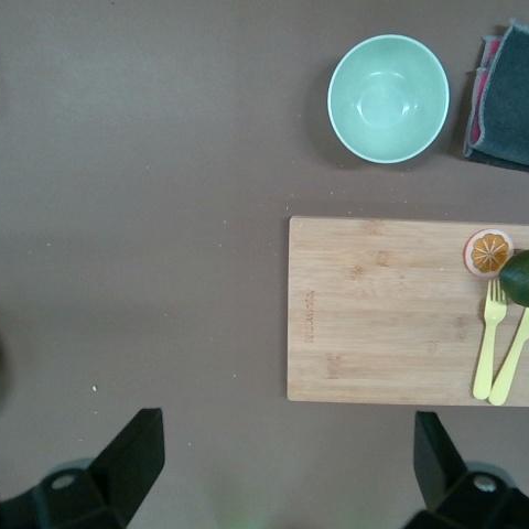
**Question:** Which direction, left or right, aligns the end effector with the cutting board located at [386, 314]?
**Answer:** Right, I think.

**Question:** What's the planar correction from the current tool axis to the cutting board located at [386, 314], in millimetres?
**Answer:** Shift 93 mm right and 41 mm down.

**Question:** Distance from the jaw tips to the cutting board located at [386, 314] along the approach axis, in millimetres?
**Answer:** Roughly 355 mm ahead of the tips.

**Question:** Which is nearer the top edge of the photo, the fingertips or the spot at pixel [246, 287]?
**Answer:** The spot at pixel [246, 287] is nearer the top of the photo than the fingertips.

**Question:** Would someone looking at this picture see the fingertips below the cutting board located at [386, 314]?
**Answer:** Yes.

